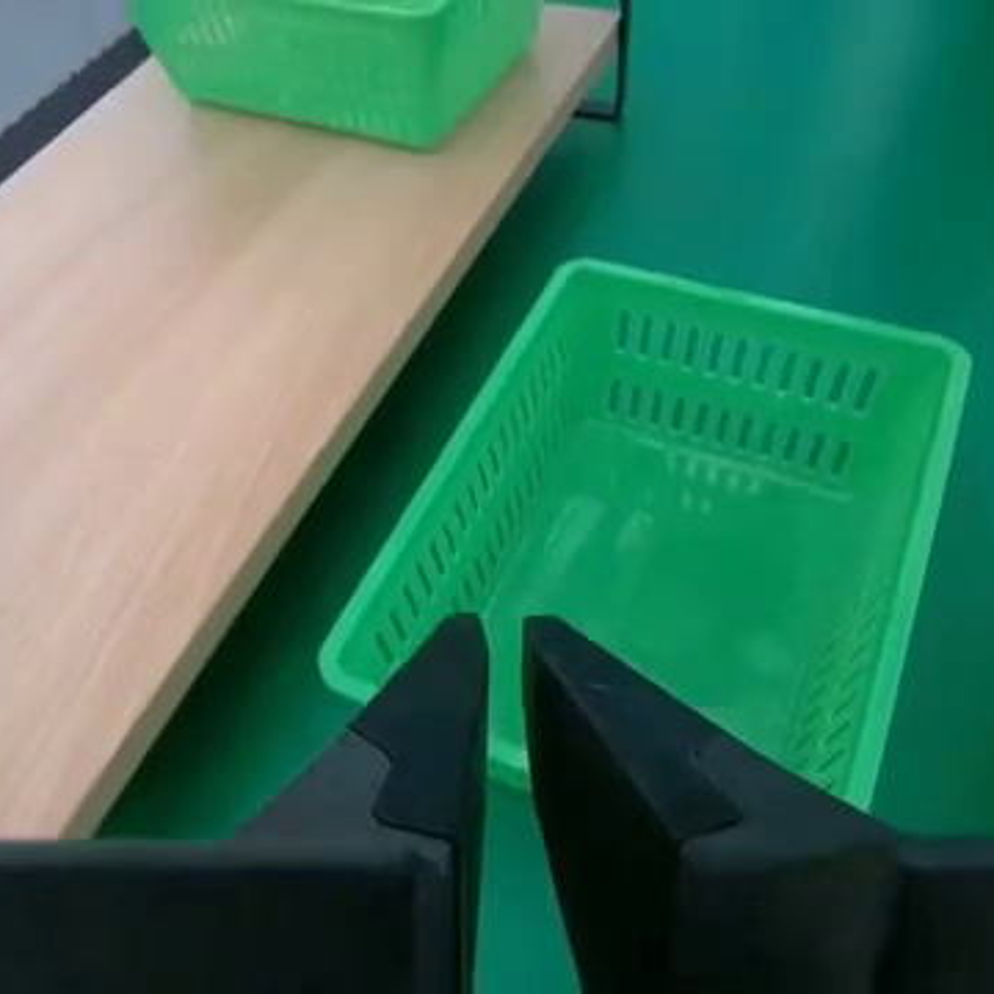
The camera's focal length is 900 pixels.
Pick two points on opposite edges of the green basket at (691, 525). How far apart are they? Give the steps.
Real size ≈ 11.6 cm
Opposite edges: (416, 494), (917, 605)
Apparent size = √((917 − 416)² + (605 − 494)²) = 513 px
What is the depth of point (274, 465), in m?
0.249
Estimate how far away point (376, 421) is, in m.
0.324
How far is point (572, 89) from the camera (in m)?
0.352
